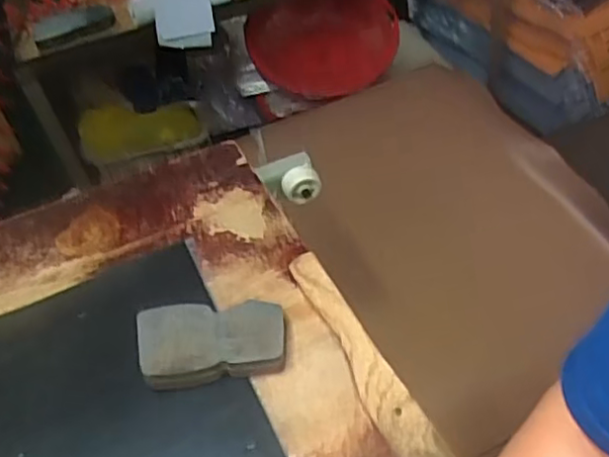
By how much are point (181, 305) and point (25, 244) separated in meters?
0.23

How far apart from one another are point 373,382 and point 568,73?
157.9 centimetres

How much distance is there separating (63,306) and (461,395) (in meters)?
1.09

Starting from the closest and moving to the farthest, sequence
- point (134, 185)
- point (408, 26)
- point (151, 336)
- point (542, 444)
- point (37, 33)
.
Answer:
point (542, 444) → point (151, 336) → point (134, 185) → point (37, 33) → point (408, 26)

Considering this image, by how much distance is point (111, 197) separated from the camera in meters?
0.71

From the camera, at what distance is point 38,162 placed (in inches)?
65.70

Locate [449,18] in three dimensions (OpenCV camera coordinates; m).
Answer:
(0.491, -0.710, 2.198)

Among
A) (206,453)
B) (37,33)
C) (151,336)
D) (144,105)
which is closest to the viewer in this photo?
(206,453)

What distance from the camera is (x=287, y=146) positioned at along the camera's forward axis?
59.35 inches

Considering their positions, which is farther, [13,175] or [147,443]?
[13,175]

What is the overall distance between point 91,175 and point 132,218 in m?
1.02

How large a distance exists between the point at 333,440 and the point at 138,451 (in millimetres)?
145

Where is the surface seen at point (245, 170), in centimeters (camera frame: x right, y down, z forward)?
(-6.5, -6.4, 73.6)

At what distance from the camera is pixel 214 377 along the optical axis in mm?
526

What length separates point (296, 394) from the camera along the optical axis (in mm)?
526

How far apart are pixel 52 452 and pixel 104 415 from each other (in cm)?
4.3

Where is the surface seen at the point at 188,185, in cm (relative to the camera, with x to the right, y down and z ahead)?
(-12.6, -4.7, 72.7)

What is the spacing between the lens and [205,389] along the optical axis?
0.53m

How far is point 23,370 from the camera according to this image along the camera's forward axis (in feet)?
1.85

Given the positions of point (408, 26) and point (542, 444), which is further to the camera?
point (408, 26)

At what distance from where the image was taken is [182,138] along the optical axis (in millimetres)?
1801

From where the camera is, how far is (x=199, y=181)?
28.67 inches

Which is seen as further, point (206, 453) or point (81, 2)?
point (81, 2)
